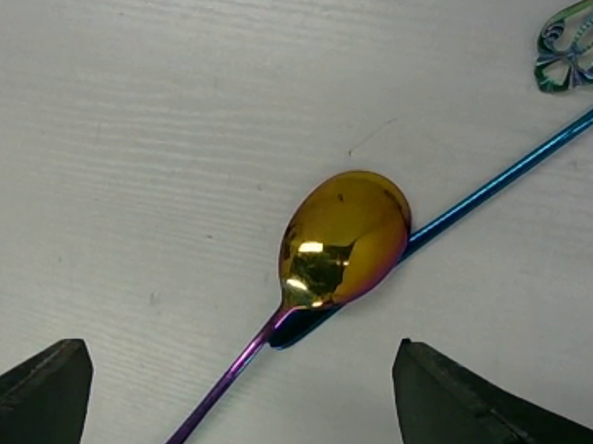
I need to know which of point (325, 257) and point (33, 212) is farther from the camera.
Answer: Point (33, 212)
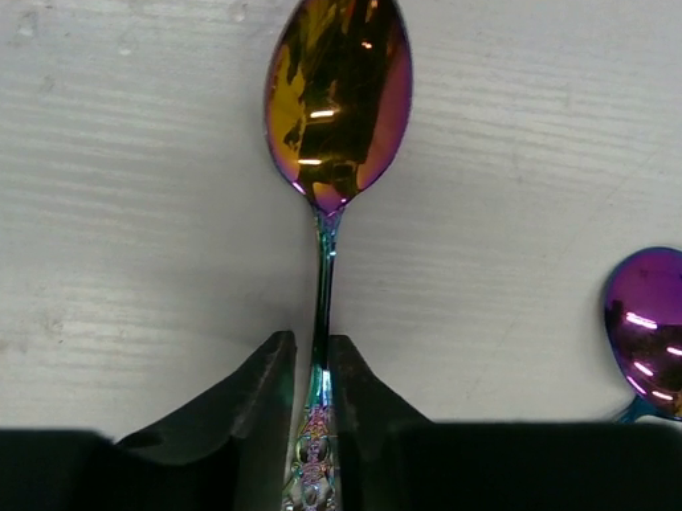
I need to know which of point (70, 70) and point (620, 355) is farther from the camera.
Answer: Point (620, 355)
